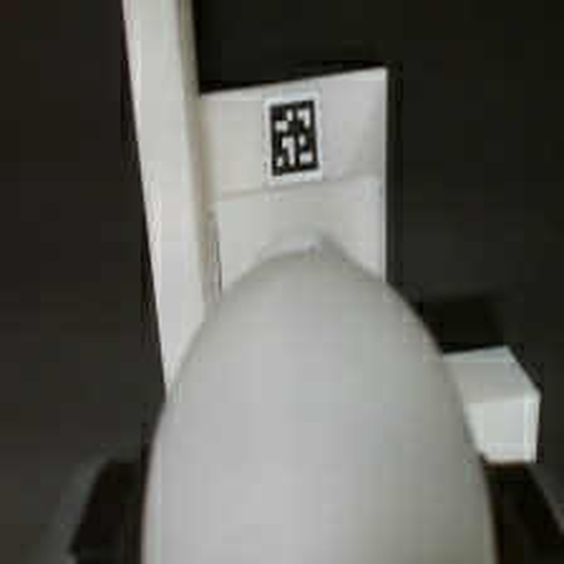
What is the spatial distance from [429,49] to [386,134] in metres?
0.030

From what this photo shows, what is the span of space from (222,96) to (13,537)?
0.193 metres

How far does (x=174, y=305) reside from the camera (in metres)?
0.180

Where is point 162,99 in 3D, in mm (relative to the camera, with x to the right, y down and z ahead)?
(-50, -41, 163)

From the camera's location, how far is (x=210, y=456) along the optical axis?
6.8 cm

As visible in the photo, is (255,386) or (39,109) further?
(39,109)

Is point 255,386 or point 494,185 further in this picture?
point 494,185

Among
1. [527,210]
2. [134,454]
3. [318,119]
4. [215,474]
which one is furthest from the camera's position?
[134,454]

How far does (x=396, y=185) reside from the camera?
198mm

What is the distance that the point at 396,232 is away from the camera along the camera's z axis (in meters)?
0.202

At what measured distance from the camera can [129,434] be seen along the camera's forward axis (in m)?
0.222

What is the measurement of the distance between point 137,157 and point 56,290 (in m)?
0.060

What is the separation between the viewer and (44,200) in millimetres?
198

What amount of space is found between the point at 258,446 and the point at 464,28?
16.8cm

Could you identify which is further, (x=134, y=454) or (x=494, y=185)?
(x=134, y=454)

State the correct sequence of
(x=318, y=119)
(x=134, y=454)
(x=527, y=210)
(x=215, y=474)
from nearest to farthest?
(x=215, y=474)
(x=318, y=119)
(x=527, y=210)
(x=134, y=454)

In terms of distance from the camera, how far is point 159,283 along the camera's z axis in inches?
7.03

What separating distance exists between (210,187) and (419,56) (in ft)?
0.342

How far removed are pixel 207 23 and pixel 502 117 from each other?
142mm

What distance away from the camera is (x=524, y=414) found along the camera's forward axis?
0.185 m

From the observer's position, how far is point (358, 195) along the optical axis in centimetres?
13.6

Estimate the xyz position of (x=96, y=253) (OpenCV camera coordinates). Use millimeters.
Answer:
(-96, -7, 203)

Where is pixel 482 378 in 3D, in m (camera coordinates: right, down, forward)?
(0.097, 0.028, 0.198)
